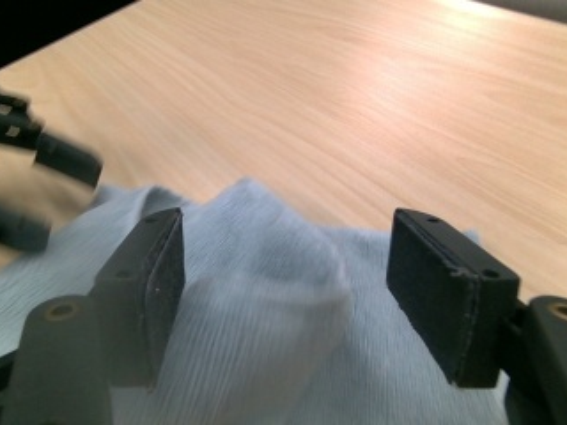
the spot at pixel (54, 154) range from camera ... 8.4 inches
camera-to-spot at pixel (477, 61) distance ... 11.9 inches
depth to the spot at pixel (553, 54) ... 11.8 inches
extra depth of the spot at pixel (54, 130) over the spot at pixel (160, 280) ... 9.2 inches
